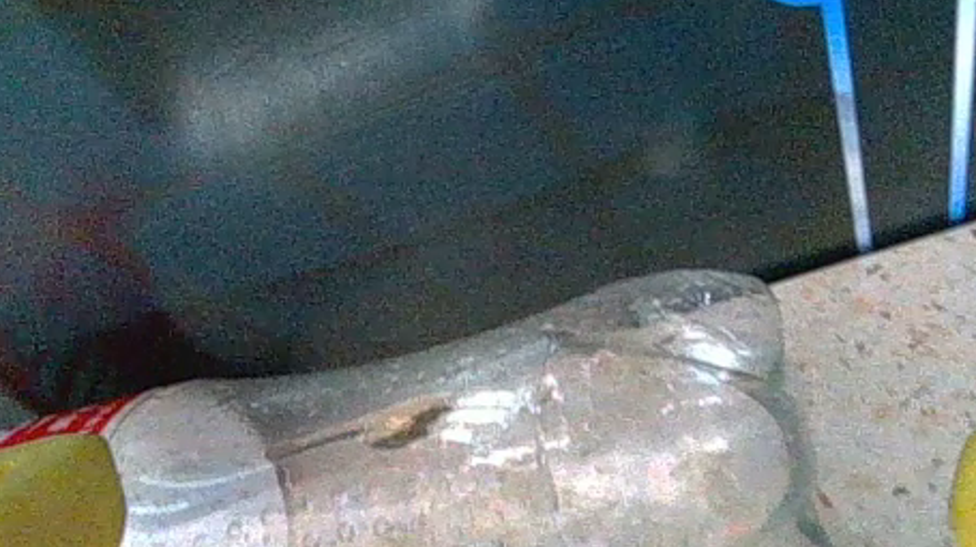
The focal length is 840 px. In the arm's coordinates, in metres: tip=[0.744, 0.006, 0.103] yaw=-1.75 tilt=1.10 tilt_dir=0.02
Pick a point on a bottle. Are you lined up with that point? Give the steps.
Bottle: pixel (569, 488)
Going straight down, the gripper lands at: (607, 526)
Error right in the picture ≈ -0.005 m
Error up in the picture ≈ 0.005 m
Picture right, in the arm's axes = (cos(yaw), sin(yaw)) = (cos(-1.75), sin(-1.75)) = (-0.178, -0.984)
Picture up, in the arm's axes = (-sin(yaw), cos(yaw)) = (0.984, -0.178)
Move = error right × picture right + error up × picture up = -0.005 × (-0.178, -0.984) + 0.005 × (0.984, -0.178) = (0.006, 0.004) m
Goal = tip + move = (0.744, 0.006) + (0.006, 0.004) = (0.750, 0.010) m
Length of the move = √(0.006² + 0.004²) = 0.007 m
Lined up (within 0.02 m)? 0.007 < 0.02, so yes
